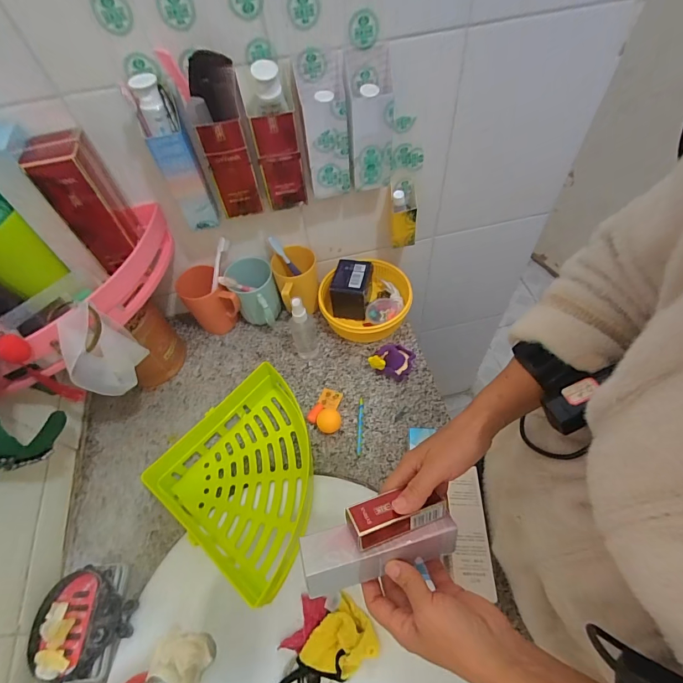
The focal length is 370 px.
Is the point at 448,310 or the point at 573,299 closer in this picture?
the point at 573,299

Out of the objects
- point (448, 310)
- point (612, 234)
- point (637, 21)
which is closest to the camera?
point (612, 234)

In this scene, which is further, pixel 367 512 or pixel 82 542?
pixel 82 542

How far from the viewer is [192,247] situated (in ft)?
2.112

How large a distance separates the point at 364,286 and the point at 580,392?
422 millimetres

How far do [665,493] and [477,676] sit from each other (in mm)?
193

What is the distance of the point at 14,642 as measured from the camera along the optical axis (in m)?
0.420

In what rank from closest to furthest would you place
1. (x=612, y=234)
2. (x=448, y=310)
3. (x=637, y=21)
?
(x=612, y=234)
(x=637, y=21)
(x=448, y=310)

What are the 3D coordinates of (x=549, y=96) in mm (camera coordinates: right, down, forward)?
(312, -363, 570)

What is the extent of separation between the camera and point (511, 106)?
570mm

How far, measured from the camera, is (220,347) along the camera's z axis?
2.301 feet

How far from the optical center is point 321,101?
1.592ft

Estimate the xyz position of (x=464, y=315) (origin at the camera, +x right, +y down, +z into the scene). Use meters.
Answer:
(0.327, -0.067, 0.982)

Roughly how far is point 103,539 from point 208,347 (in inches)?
13.21

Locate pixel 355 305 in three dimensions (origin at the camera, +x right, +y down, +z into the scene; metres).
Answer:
(0.028, -0.069, 0.734)

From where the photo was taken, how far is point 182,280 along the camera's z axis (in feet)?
2.096

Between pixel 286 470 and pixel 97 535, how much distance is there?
0.927ft

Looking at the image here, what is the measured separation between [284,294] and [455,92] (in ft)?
1.243

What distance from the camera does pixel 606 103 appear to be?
24.19 inches

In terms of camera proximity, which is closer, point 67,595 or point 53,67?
point 53,67

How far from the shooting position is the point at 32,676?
16.58 inches

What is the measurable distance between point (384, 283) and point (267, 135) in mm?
334

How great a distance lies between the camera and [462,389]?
4.544 ft
